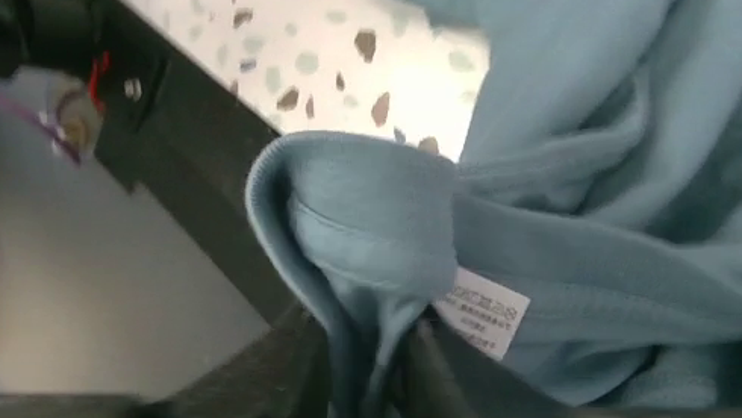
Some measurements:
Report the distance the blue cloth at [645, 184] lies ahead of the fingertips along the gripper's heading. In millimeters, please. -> 62
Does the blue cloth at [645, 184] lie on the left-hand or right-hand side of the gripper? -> right
